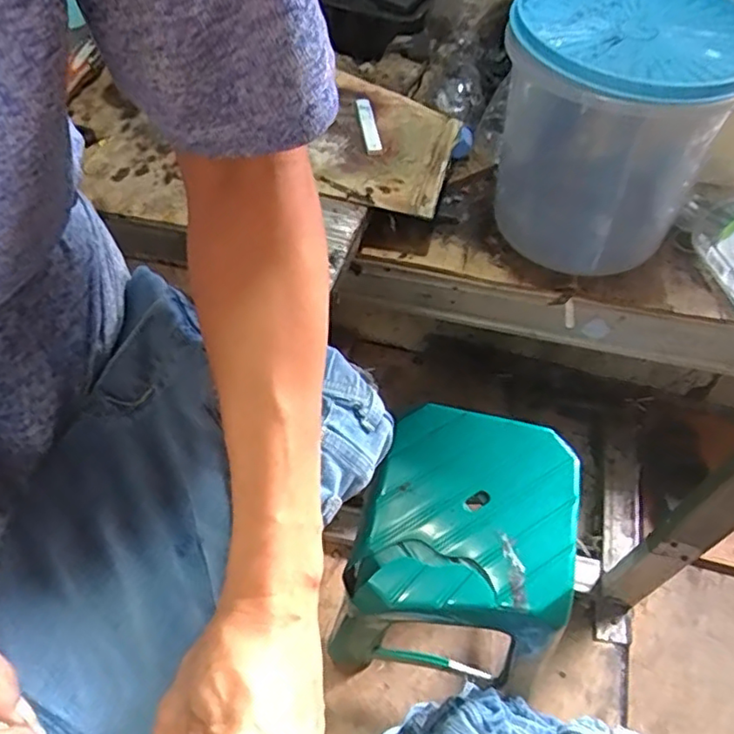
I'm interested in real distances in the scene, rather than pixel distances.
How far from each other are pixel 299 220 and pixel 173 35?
0.352 feet

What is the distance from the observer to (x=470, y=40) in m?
0.670

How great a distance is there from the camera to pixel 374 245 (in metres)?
0.611

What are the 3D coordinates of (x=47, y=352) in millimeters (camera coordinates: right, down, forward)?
(-195, -9, 382)

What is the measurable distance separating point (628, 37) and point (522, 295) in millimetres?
229

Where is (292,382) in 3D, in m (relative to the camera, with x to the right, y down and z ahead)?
(-0.042, 0.009, 0.350)

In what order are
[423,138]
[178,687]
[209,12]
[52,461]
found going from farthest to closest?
[423,138]
[52,461]
[178,687]
[209,12]

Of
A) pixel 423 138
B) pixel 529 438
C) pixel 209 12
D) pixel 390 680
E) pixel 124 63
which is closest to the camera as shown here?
pixel 209 12

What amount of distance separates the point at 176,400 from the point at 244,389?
0.090 meters

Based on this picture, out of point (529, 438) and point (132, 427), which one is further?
point (529, 438)

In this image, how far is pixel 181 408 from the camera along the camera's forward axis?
1.380 feet

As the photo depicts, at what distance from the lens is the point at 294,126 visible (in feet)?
0.986

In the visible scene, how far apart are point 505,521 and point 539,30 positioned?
601 millimetres

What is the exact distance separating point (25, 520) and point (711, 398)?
1.384 meters

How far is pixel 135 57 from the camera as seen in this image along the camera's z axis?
0.278 metres

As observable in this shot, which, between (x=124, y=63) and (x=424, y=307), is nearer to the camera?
(x=124, y=63)

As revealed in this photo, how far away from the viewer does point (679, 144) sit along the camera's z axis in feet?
1.785

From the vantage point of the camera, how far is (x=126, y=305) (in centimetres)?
44.9

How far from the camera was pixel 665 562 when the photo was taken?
0.992 m

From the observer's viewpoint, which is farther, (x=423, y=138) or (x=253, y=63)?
(x=423, y=138)

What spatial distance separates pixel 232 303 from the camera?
0.349m

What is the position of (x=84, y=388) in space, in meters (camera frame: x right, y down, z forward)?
(-0.188, 0.015, 0.415)

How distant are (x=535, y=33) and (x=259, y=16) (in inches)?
11.14
